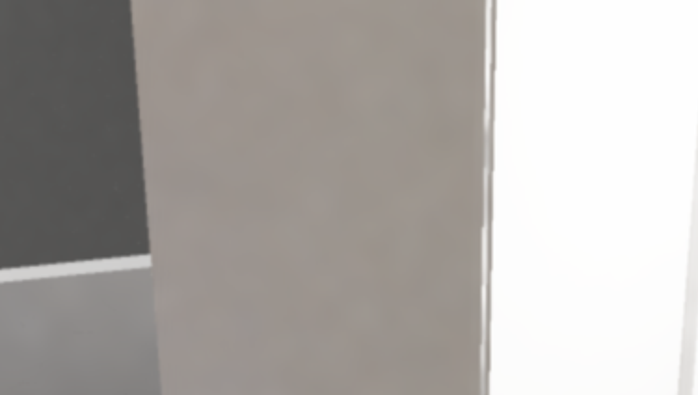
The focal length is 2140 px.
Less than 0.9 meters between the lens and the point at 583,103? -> no
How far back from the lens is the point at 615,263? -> Around 1.26 meters.
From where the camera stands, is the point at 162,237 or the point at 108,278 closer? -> The point at 162,237, I think.
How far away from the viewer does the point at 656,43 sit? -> 1.22 meters.
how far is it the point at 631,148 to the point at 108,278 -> Looks like 0.67 meters.
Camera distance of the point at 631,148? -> Estimated at 1.23 meters.
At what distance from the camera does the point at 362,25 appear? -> Roughly 1.12 meters.
